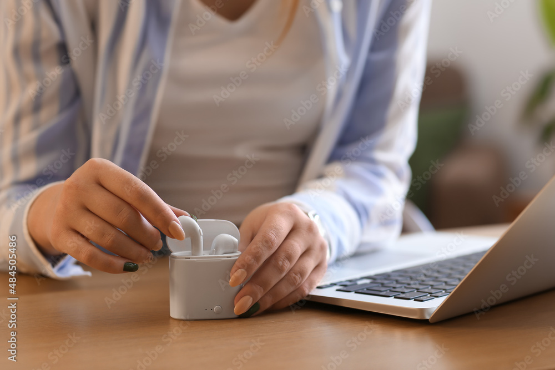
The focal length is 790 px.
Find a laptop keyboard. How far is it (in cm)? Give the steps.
Location: (413, 280)
Endpoints: (316, 287), (486, 251)
Apparent span = sqrt((486 - 316)^2 + (287 - 251)^2) = 174 px
Physical span: about 13.4 cm
Distance from the camera = focal length * physical span / apparent span = 790 * 13.4 / 174 = 60.8 cm
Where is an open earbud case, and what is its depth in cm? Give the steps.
Location: (202, 270)
Endpoints: (198, 319), (208, 220)
Apparent span = sqrt((208 - 198)^2 + (319 - 220)^2) = 100 px
Physical span: about 6.8 cm
Distance from the camera = focal length * physical span / apparent span = 790 * 6.8 / 100 = 53.7 cm
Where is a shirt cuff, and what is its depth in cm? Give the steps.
Location: (43, 259)
Endpoints: (24, 208), (60, 278)
Apparent span = sqrt((60 - 24)^2 + (278 - 208)^2) = 79 px
Physical span: about 6.8 cm
Distance from the camera = focal length * physical span / apparent span = 790 * 6.8 / 79 = 68.0 cm
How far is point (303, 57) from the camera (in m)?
0.860
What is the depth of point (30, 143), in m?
0.727
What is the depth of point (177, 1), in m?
0.789
